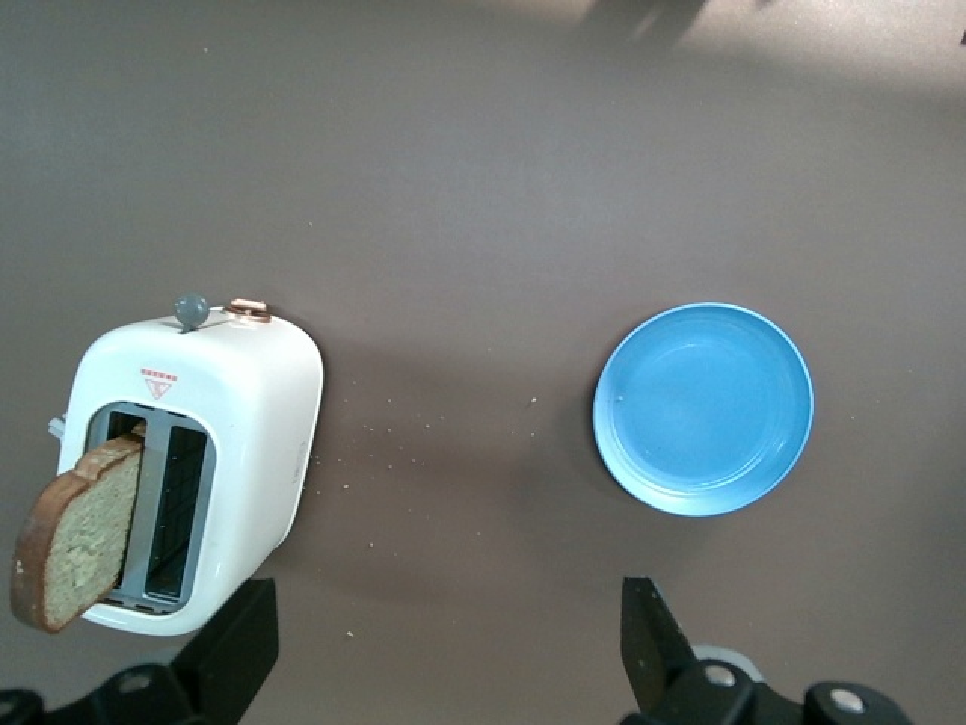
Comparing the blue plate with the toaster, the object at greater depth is the blue plate.
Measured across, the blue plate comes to 7.9 inches.
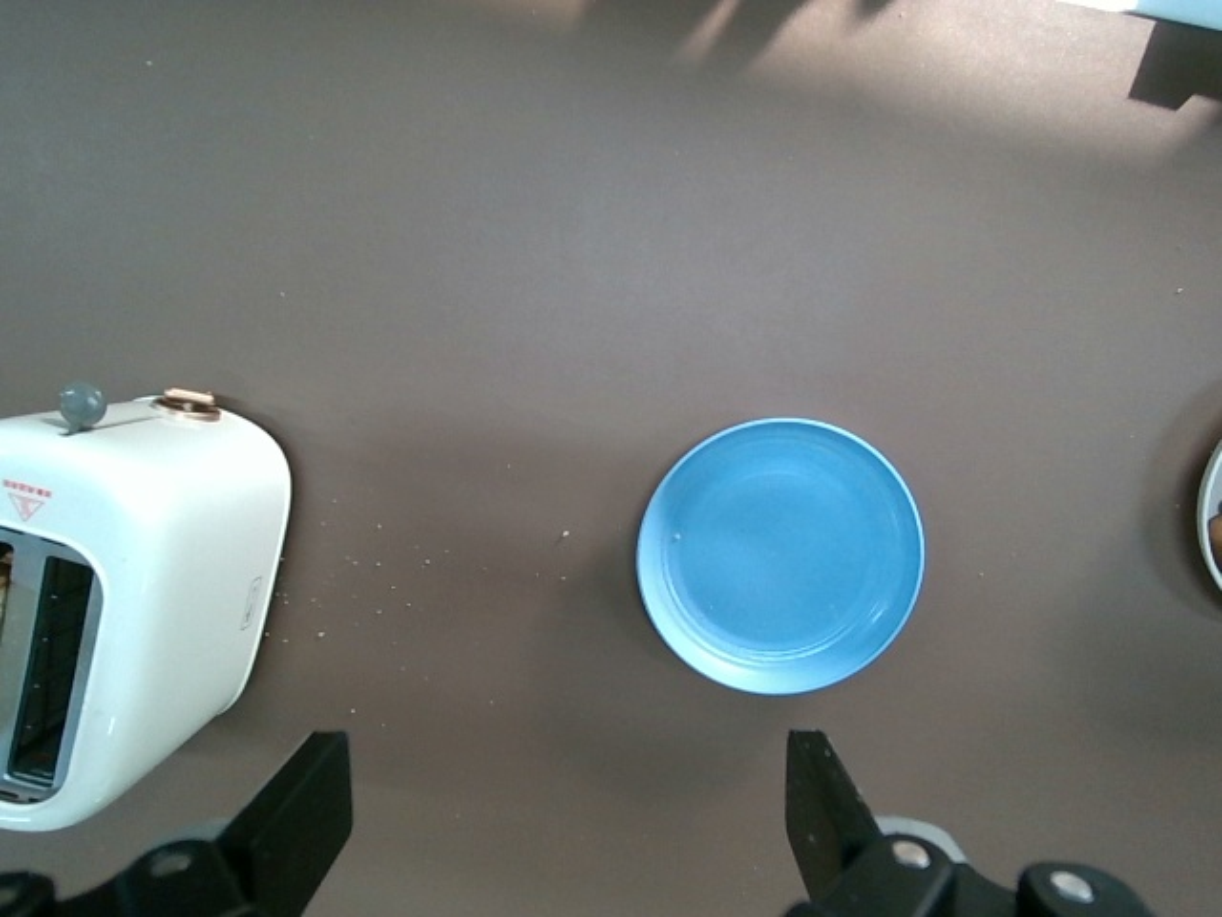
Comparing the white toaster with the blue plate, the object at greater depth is the blue plate.
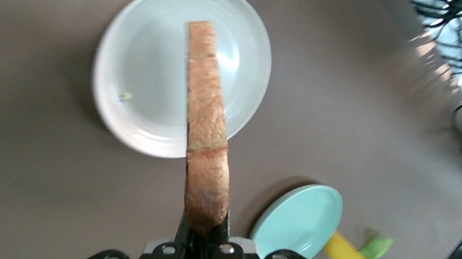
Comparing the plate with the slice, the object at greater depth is the plate.
